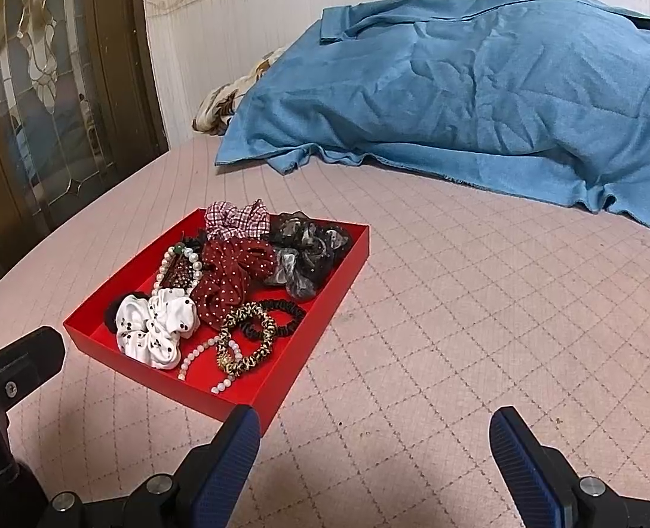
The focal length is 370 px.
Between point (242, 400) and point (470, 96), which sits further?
point (470, 96)

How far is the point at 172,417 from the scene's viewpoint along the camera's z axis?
0.242 meters

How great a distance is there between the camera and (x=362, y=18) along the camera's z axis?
2.543ft

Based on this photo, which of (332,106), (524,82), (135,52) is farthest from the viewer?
(135,52)

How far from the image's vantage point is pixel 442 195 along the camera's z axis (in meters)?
0.511

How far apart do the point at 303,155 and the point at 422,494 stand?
0.598 m

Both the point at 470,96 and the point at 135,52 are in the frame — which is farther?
the point at 135,52

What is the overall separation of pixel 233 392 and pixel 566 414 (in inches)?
9.68

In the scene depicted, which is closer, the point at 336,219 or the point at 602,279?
the point at 602,279

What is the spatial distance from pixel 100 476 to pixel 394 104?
64.0 cm

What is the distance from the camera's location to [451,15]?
2.215 feet

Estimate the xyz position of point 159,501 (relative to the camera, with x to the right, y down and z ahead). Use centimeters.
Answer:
(-3.9, 5.0, 6.3)

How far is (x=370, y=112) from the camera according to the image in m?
0.606

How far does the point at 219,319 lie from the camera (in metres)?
0.304

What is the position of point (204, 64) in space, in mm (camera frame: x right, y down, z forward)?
(-441, -709, 1109)

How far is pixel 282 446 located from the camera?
217 mm

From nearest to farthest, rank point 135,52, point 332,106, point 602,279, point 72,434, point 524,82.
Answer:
point 72,434 < point 602,279 < point 524,82 < point 332,106 < point 135,52

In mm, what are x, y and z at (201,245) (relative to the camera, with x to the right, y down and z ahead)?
(-132, -22, 378)

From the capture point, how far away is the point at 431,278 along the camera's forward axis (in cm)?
35.4

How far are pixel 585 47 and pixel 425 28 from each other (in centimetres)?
35.6

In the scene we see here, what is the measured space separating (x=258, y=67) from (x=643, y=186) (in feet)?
2.963

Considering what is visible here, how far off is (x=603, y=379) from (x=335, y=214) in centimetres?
37.0

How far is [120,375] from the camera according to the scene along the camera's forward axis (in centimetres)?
27.9
